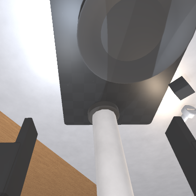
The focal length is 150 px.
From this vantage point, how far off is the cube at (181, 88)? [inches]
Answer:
14.6 in
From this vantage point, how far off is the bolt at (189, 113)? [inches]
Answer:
17.3 in
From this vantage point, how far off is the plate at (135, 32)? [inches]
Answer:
12.0 in
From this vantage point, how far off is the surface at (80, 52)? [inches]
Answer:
11.7 in
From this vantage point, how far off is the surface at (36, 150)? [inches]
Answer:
71.9 in
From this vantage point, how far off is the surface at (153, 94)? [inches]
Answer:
16.7 in
